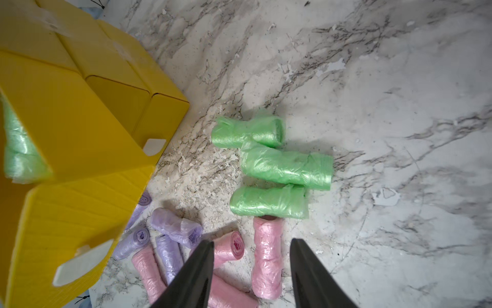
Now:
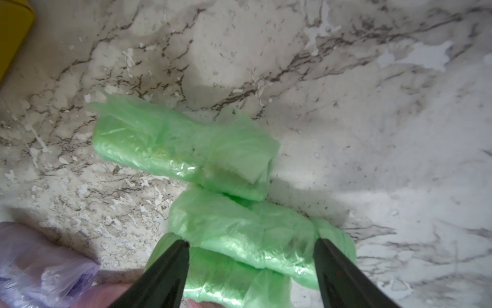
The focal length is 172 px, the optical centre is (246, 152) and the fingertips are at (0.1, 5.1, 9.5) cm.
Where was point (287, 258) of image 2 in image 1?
[297, 171]
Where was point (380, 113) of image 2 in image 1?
[326, 94]
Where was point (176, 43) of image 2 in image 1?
[237, 97]
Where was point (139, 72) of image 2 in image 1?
[224, 113]
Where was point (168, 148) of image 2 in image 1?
[238, 130]
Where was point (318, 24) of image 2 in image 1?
[288, 71]
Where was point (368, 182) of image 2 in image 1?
[335, 128]
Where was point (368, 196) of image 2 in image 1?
[338, 135]
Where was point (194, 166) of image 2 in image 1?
[247, 134]
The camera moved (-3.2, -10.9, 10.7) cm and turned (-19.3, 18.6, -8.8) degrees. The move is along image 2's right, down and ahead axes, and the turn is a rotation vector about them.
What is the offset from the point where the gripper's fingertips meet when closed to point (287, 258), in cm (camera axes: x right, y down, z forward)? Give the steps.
Same point in image 1: (297, 171)
Lens distortion: small
With the camera's turn undone = (297, 171) rotated by (19.3, -18.6, 8.8) degrees = (241, 116)
Parallax in y = 116 - 258 = -142 px
Pixels from centre = 116 - 152 = -36 px
Depth = (focal length * move down - pixels from centre * move ahead) / parallax = (172 * (-10.9) - (-36) * 10.7) / (-142) = (-1874.8 - (-385.2)) / (-142) = -1489.6 / (-142) = 10.5 cm
Right of the camera ~ 2.4 cm
Down from the camera ~ 6.1 cm
From the fingertips = (right, down, depth) - fingertips = (2.4, 6.1, 10.5) - (0.1, 5.1, 9.5) = (2.3, 1.0, 1.0) cm
Between the fingers? maybe
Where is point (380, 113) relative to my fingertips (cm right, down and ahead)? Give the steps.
Same point in image 1: (326, 94)
Lens distortion: small
With the camera's turn undone = (326, 94) rotated by (19.3, -18.6, 8.8) degrees = (285, 40)
Parallax in x = 285 - 380 = -95 px
Pixels from centre = 285 - 246 = 39 px
Depth = (focal length * move right - pixels from centre * move ahead) / parallax = (172 * (-3.2) - 39 * 10.7) / (-95) = (-550.4 - 417.3) / (-95) = -967.7 / (-95) = 10.2 cm
Right of the camera = (x - centre x) * depth / focal length = (380 - 246) * 10.2 / 172 = 7.9 cm
Down from the camera = (y - centre y) * depth / focal length = (113 - 152) * 10.2 / 172 = -2.3 cm
From the fingertips = (right, down, depth) - fingertips = (7.9, -2.3, 10.2) - (0.1, 5.1, 9.5) = (7.8, -7.4, 0.7) cm
Between the fingers? no
